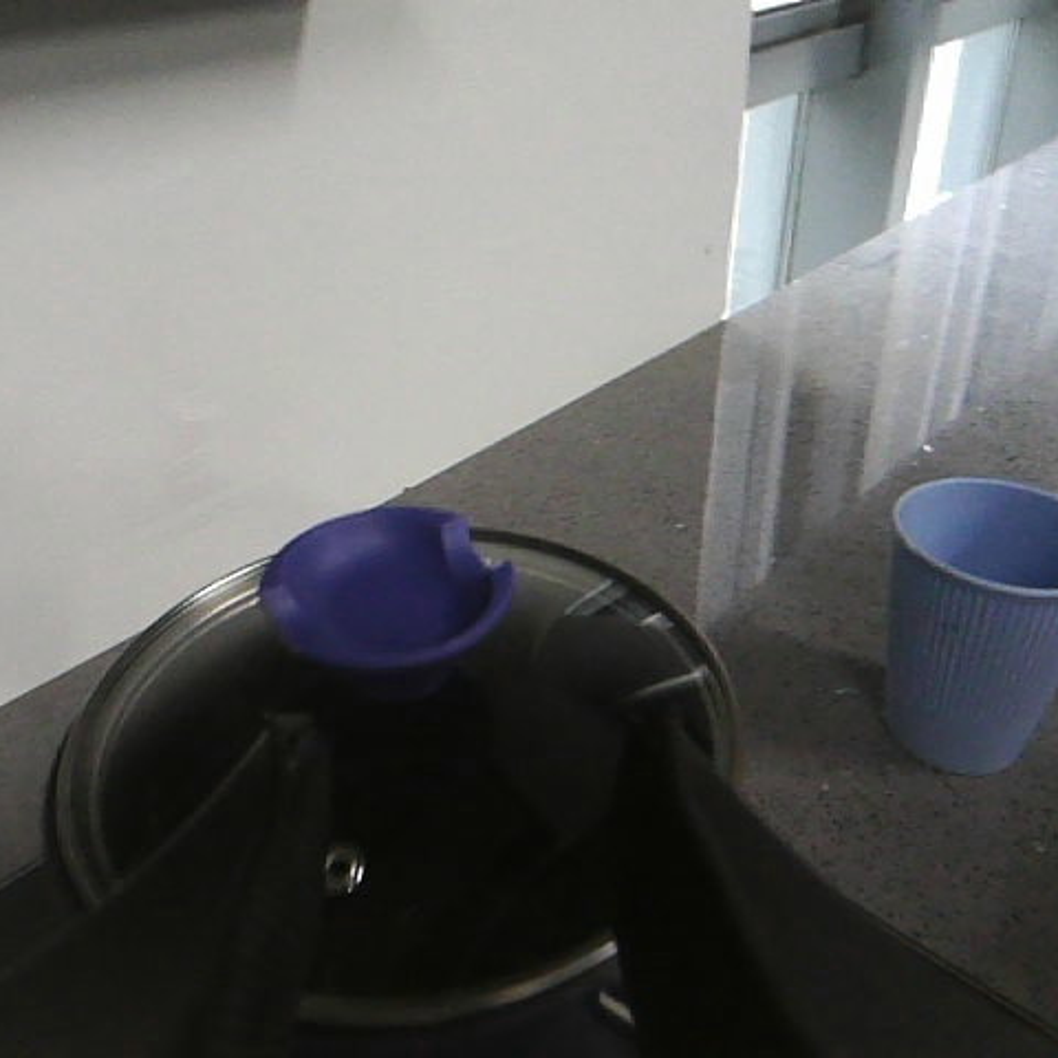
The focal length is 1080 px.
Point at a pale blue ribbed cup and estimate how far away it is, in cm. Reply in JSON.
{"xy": [964, 682], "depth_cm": 42.3}
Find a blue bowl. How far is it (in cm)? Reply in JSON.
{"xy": [380, 594], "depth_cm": 26.9}
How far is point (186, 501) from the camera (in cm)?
53.3
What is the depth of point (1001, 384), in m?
0.754
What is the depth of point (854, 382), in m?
0.759
